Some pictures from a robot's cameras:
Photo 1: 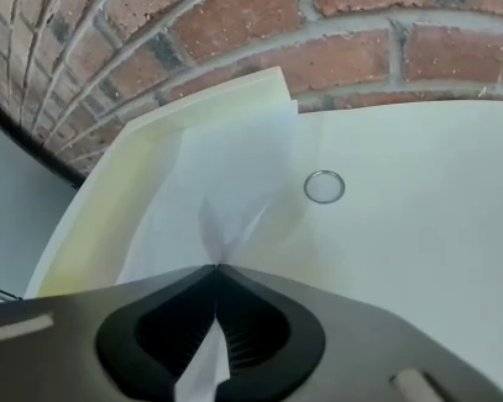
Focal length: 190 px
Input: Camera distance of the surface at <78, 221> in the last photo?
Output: 15.6 centimeters
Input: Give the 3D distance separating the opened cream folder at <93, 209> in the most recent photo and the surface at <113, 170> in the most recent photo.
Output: 5.5 centimeters
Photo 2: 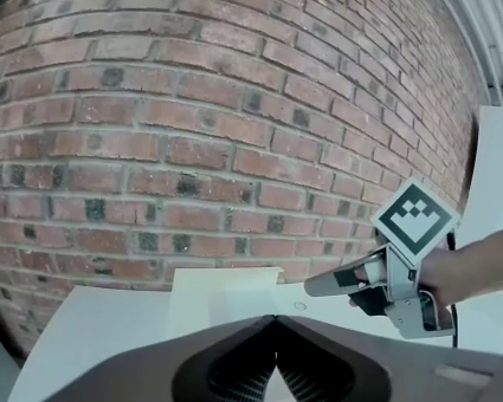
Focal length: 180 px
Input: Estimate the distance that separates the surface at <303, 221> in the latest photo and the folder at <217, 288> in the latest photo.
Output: 24.5 centimeters
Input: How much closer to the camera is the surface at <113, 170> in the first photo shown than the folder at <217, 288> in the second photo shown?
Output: 13.1 centimeters
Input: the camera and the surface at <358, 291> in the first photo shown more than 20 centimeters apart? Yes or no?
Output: no
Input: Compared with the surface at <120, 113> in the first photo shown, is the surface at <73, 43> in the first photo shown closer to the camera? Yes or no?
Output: yes
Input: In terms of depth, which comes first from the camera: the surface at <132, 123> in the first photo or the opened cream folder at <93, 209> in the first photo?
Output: the opened cream folder at <93, 209> in the first photo
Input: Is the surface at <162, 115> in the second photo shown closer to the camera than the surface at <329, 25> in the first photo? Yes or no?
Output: no
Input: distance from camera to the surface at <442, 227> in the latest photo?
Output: 10.2 centimeters
